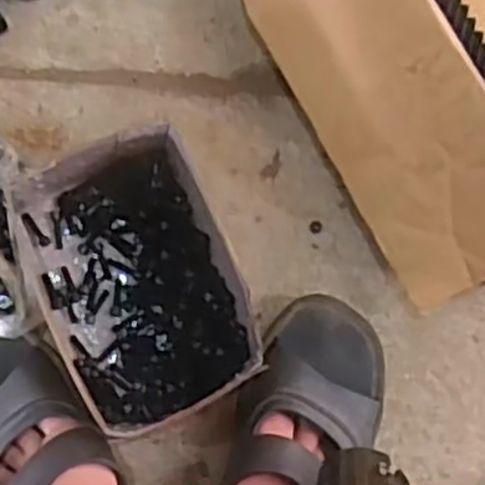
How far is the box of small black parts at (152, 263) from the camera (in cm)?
63.8
